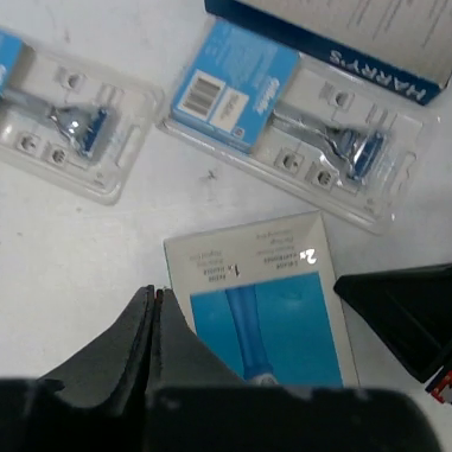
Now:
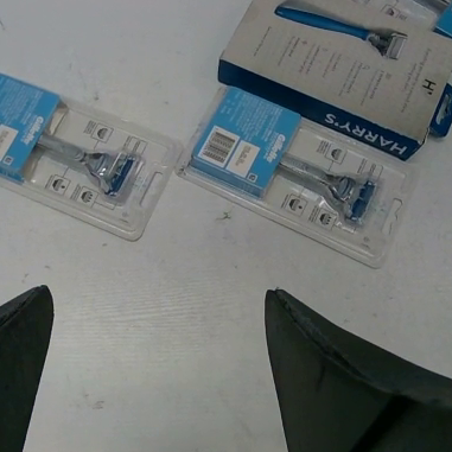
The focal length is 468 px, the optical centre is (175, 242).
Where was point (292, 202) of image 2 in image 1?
[286, 158]
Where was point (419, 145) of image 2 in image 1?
[440, 88]
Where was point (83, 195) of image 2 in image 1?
[54, 154]
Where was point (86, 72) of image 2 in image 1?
[54, 7]
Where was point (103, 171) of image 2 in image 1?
[74, 127]
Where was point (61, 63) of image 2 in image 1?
out of view
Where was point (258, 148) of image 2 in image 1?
[246, 97]
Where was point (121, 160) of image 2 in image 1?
[93, 114]
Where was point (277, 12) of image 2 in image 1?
out of view
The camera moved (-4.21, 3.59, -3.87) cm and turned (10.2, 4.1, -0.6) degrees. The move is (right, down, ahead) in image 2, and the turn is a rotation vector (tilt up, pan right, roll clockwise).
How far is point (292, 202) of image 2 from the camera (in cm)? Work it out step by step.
Same point in image 1: (286, 158)
Lens distortion: small
Corrected for the turn = (286, 158) rotated by (-10.2, -4.1, 0.6) degrees = (250, 244)
Shift in x = 250 - 292 = -42 px
Pixels from centre = 250 - 175 = 75 px
Depth = (focal length * move right - pixels from centre * move ahead) / shift = (468 * (-4.21) - 75 * (-3.87)) / (-42) = (-1970.28 - (-290.25)) / (-42) = -1680.03 / (-42) = 40.0 cm
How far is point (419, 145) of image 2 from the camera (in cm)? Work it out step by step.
Same point in image 1: (440, 88)
Lens distortion: small
Corrected for the turn = (440, 88) rotated by (-10.2, -4.1, 0.6) degrees = (389, 182)
Shift in y = 182 - 145 = 37 px
Pixels from centre = 182 - 242 = -60 px
Depth = (focal length * move down - pixels from centre * move ahead) / shift = (468 * 3.59 - (-60) * (-3.87)) / 37 = (1680.12 - 232.2) / 37 = 1447.92 / 37 = 39.1 cm
